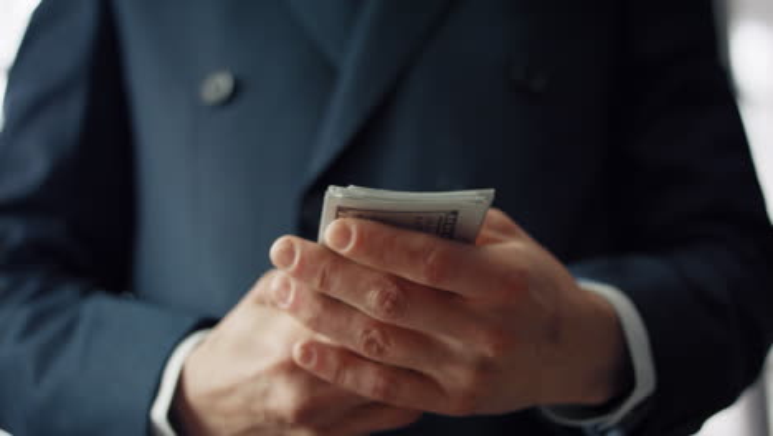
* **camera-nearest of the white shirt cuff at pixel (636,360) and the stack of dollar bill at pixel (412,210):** The stack of dollar bill.
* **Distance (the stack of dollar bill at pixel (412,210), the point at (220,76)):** 20 cm.
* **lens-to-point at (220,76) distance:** 46 cm.
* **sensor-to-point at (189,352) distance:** 41 cm.
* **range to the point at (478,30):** 46 cm.
